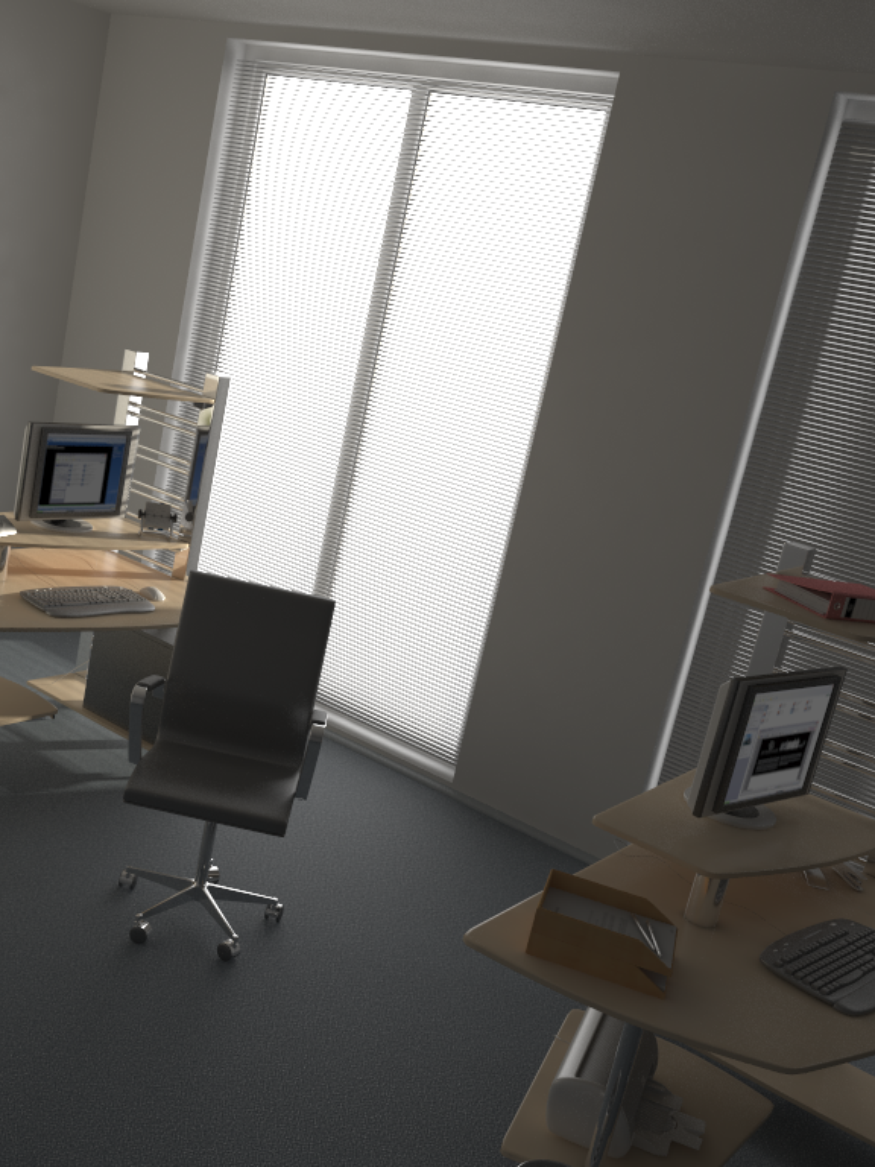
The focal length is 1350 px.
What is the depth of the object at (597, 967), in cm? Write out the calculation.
Endpoints: (531, 935), (667, 980)
True size ≈ 32.4 cm
Size in the image = sqrt((667 - 531)^2 + (980 - 935)^2) = 143 px
Depth = focal length * true size / size in the image = 1350 * 32.4 / 143 = 305.9 cm
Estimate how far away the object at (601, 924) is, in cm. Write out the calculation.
Endpoints: (535, 910), (673, 956)
True size ≈ 32.8 cm
Size in the image = sqrt((673 - 535)^2 + (956 - 910)^2) = 145 px
Depth = focal length * true size / size in the image = 1350 * 32.8 / 145 = 305.4 cm
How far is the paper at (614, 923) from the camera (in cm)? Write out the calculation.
Endpoints: (548, 889), (673, 948)
True size ≈ 31.3 cm
Size in the image = sqrt((673 - 548)^2 + (948 - 889)^2) = 138 px
Depth = focal length * true size / size in the image = 1350 * 31.3 / 138 = 306.2 cm
